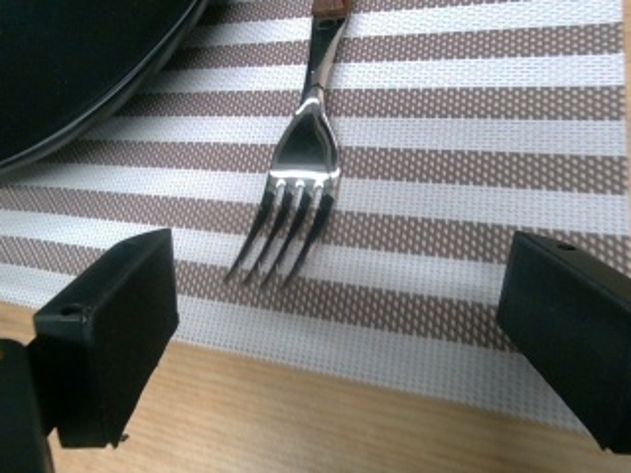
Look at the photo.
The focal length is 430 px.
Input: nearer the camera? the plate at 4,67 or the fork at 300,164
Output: The fork
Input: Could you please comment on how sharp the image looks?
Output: The image is slightly soft, with limited fine detail.
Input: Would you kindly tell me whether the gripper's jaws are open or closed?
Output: They are open.
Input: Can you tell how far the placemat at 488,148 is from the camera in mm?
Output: 130 millimetres
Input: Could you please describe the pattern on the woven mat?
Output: It has alternating brown and white stripes.
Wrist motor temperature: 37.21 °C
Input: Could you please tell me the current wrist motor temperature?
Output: 37.21 °C
